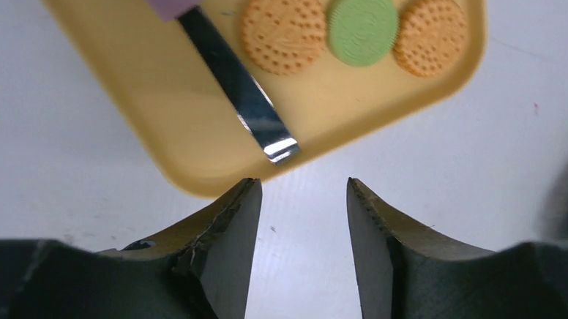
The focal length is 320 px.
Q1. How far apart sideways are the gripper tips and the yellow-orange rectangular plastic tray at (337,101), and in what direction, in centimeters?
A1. 2.1 cm right

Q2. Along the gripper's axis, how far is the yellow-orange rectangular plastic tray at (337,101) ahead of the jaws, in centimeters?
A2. 7.6 cm

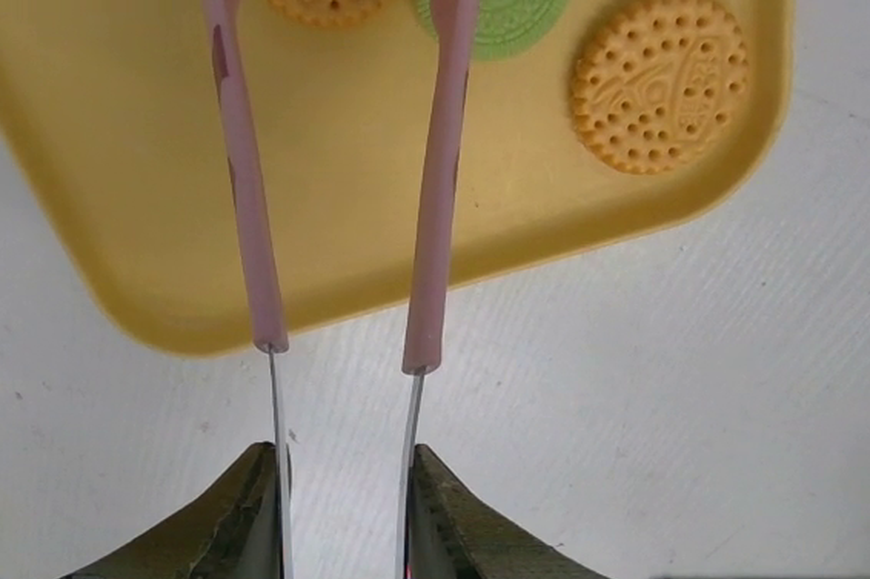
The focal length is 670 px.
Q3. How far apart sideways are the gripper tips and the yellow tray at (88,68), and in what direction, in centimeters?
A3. 7.8 cm left

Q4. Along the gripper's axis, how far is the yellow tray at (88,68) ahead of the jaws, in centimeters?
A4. 11.4 cm

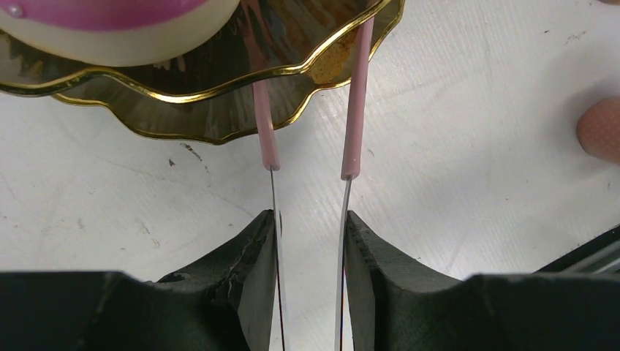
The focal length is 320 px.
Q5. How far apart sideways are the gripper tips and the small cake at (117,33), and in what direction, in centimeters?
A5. 3.8 cm left

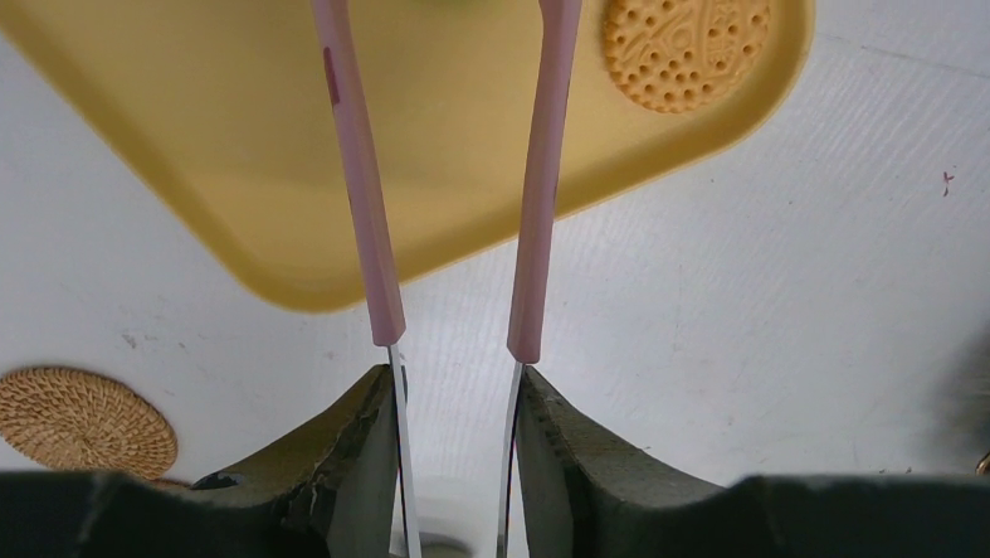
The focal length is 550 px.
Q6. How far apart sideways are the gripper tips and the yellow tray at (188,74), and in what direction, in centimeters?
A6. 9.2 cm left

